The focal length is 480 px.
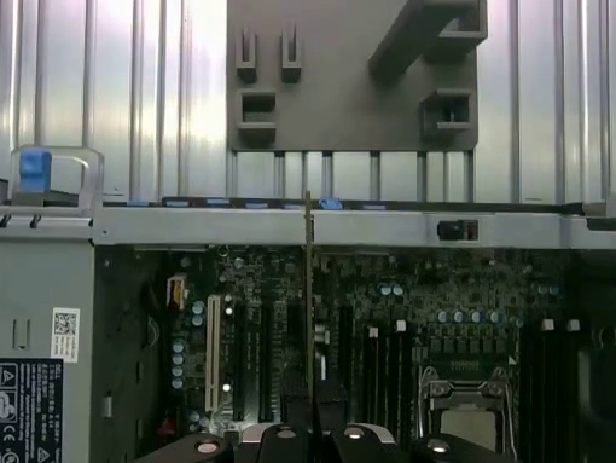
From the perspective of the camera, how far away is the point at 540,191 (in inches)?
16.22

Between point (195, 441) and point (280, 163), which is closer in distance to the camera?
point (195, 441)

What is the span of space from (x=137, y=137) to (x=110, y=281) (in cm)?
17.6

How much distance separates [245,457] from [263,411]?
10.44 inches

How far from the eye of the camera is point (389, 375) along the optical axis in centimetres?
38.0

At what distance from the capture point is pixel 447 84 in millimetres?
400

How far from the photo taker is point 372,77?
1.295 feet

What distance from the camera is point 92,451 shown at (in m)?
0.227

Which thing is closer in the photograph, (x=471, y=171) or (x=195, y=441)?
(x=195, y=441)

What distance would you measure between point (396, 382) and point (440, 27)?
0.847 ft

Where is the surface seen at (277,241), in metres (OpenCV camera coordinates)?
(-0.015, 0.004, 0.224)

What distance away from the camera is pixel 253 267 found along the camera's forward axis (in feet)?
1.226

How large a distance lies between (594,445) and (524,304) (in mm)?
116

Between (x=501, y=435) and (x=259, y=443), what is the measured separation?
329mm

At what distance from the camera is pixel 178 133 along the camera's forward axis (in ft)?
1.268

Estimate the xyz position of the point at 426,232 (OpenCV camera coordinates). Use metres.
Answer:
(0.056, 0.000, 0.231)

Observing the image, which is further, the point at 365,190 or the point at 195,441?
the point at 365,190

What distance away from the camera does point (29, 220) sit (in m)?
0.216

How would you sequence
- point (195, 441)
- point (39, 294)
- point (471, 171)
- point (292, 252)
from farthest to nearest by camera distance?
point (471, 171)
point (292, 252)
point (39, 294)
point (195, 441)

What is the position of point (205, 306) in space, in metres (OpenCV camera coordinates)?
(-0.079, 0.058, 0.368)

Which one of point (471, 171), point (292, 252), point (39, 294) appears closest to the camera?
point (39, 294)

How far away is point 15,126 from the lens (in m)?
0.375

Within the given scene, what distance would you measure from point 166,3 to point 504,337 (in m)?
0.388
